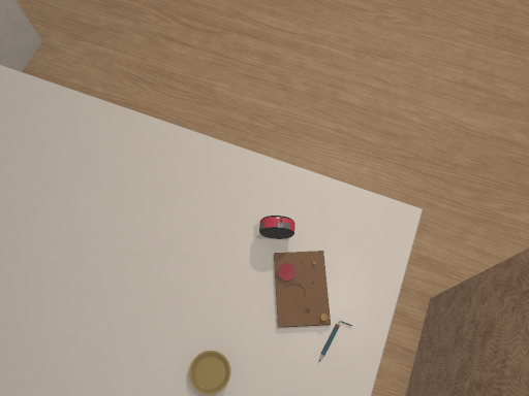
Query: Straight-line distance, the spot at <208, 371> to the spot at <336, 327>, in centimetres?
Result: 30.8
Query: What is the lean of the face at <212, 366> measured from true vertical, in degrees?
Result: 90
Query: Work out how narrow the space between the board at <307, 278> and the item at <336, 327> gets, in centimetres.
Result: 1.0
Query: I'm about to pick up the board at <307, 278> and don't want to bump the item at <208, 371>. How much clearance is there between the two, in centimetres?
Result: 13.4
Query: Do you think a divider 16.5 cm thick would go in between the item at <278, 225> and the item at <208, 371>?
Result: yes
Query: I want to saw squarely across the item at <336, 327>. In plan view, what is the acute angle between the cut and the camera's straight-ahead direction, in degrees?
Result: 60
